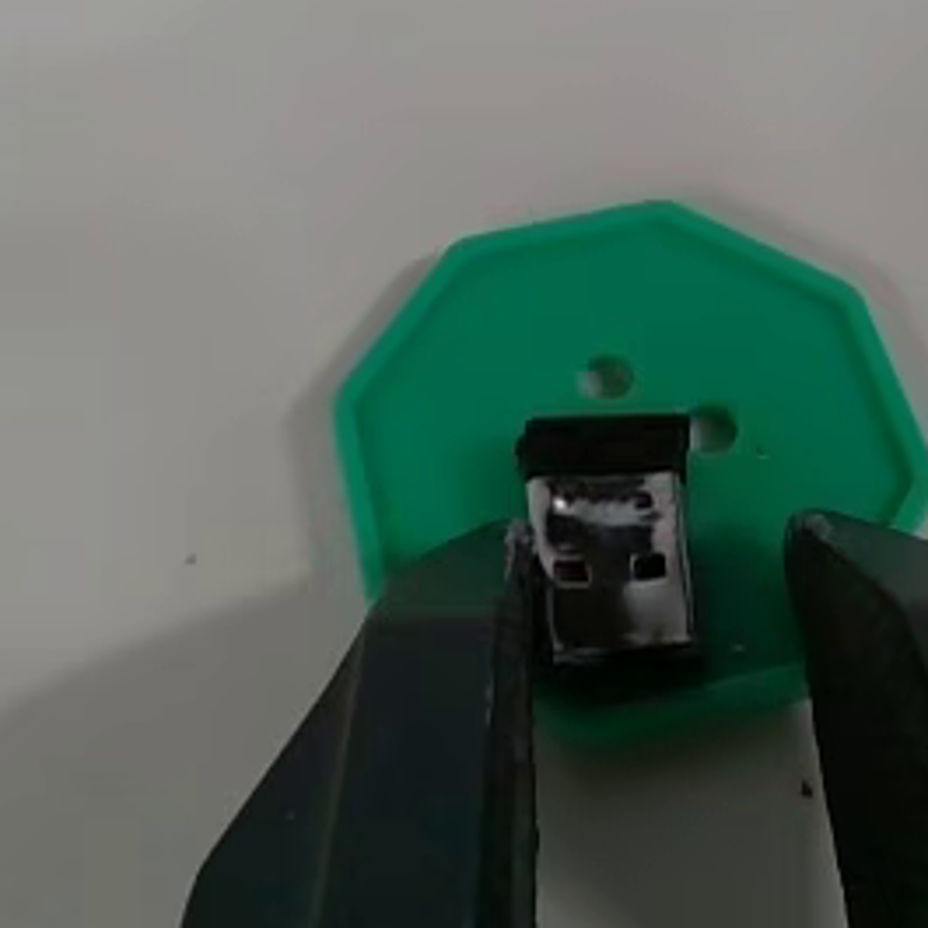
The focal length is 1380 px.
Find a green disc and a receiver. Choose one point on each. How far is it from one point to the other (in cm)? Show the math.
Green disc: pixel (796, 358), depth: about 11.8 cm
Receiver: pixel (604, 555), depth: about 10.3 cm
Gap across the image: about 2.3 cm
Depth gap = 11.8 - 10.3 = 1.5 cm
Straight-line distance = sqrt(gap across the image^2 + depth gap^2) = sqrt(2.3^2 + 1.5^2) = 2.7 cm
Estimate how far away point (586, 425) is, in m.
0.11
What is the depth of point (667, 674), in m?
0.10
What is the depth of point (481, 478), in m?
0.11
